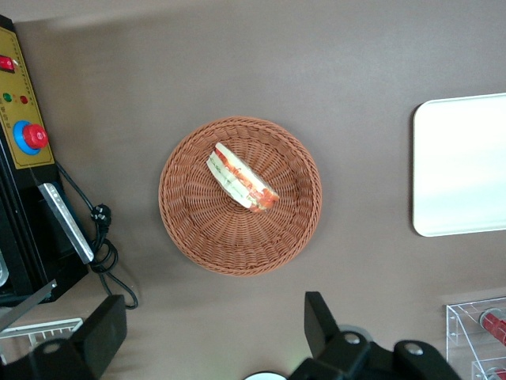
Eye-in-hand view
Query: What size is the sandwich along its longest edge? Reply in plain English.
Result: around 14.3 cm
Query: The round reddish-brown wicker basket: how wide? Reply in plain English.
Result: The round reddish-brown wicker basket: about 29.1 cm.
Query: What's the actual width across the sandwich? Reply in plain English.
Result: About 5.6 cm, judging by the image.
